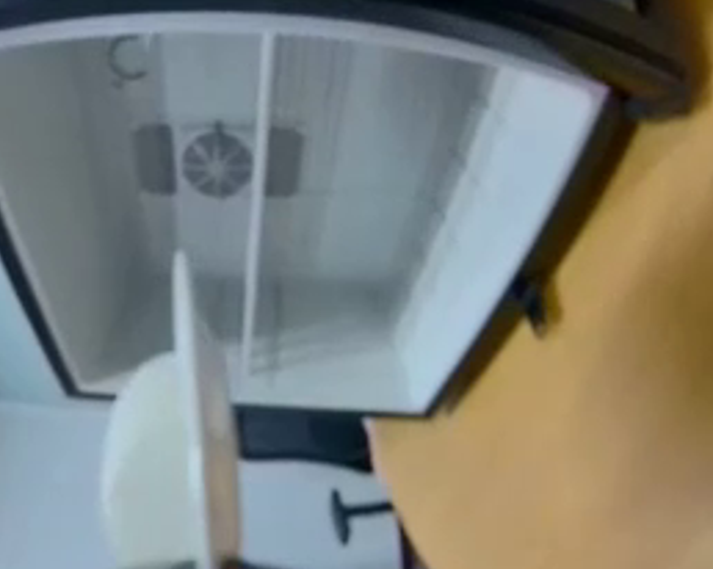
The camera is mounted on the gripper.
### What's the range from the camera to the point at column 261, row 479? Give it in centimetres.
191.7 cm.

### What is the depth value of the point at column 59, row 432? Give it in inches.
67.7 in.

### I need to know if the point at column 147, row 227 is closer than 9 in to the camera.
Nope.

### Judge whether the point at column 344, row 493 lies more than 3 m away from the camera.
Nope.

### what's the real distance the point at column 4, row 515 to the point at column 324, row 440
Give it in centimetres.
171.1 cm.

